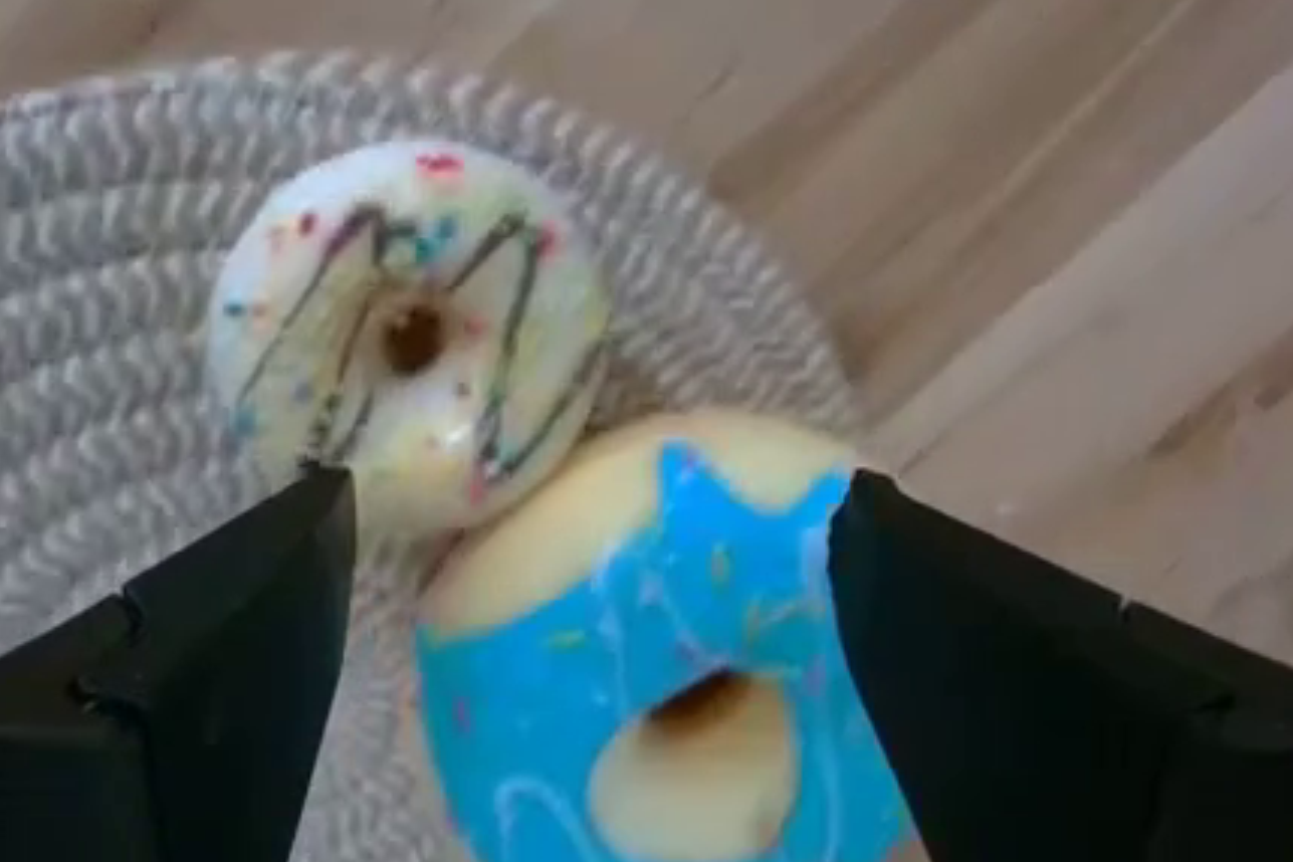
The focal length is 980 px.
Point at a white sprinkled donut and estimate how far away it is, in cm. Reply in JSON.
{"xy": [408, 299], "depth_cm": 11.0}
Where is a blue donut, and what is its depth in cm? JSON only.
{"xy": [703, 604], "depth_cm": 11.8}
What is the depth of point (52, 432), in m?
0.129
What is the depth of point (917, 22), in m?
0.142
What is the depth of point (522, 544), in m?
0.118
